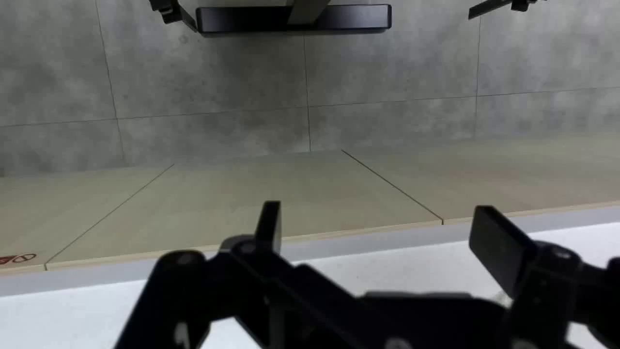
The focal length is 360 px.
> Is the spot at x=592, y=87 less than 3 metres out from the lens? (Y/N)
Y
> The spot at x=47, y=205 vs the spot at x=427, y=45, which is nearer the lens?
the spot at x=47, y=205
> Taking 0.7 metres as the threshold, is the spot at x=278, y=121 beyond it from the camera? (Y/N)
Y
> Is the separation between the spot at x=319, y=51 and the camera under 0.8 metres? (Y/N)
N
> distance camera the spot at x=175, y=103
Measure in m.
1.17 metres
